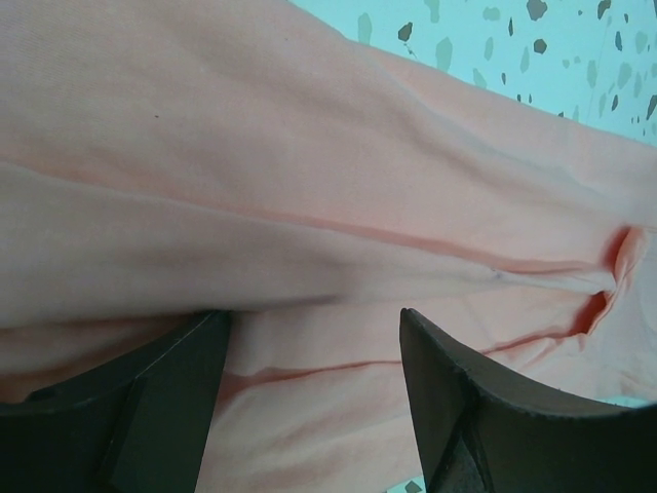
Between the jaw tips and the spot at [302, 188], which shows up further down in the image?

the jaw tips

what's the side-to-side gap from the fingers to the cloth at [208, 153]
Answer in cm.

left by 3.5 cm

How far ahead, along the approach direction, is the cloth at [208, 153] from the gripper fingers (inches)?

roughly 1.4 in

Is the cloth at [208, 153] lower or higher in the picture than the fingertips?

higher

